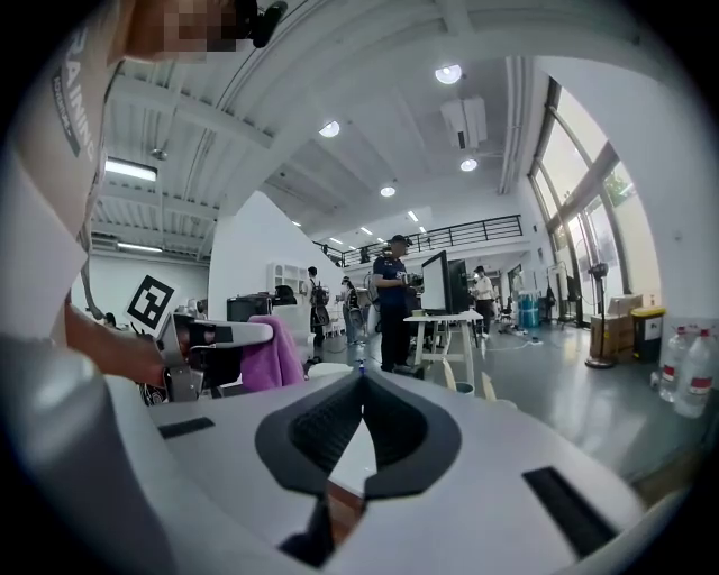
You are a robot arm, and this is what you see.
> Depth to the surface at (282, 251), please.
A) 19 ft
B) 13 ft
B) 13 ft
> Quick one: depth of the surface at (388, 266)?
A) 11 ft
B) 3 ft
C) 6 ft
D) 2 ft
C) 6 ft
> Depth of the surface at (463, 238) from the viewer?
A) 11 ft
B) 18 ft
B) 18 ft
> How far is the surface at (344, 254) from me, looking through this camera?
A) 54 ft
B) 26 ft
B) 26 ft
